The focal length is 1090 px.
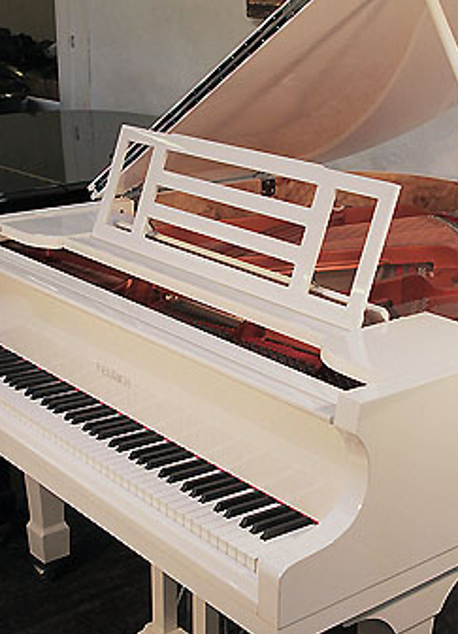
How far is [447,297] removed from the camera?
89.0 inches

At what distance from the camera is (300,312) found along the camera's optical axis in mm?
1942

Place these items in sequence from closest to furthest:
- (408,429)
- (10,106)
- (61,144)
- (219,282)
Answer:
(408,429), (219,282), (61,144), (10,106)

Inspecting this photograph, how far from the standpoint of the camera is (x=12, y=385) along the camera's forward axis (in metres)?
2.39

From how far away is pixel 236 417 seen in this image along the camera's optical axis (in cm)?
190

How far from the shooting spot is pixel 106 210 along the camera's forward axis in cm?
243

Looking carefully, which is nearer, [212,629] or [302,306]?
[302,306]

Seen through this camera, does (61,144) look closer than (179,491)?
No

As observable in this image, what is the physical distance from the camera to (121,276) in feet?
8.27

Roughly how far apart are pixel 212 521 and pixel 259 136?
123 cm

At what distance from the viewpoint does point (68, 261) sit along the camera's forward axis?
8.65ft

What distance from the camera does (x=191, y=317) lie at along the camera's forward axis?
7.52ft

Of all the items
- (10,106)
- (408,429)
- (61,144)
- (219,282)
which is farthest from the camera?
(10,106)

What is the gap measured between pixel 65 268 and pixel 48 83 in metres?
3.31

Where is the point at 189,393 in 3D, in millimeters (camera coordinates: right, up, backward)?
(-72, -139, -1993)

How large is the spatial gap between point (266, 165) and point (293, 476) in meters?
0.60

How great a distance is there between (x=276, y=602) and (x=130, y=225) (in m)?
1.16

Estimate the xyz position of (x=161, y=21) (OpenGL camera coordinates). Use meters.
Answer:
(-0.30, 1.29, -4.81)

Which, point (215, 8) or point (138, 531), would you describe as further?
point (215, 8)

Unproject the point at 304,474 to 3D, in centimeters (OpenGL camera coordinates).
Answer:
(12, -26, -179)

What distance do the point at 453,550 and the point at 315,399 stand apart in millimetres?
369

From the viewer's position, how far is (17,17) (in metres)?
5.85

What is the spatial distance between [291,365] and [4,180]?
62.2 inches
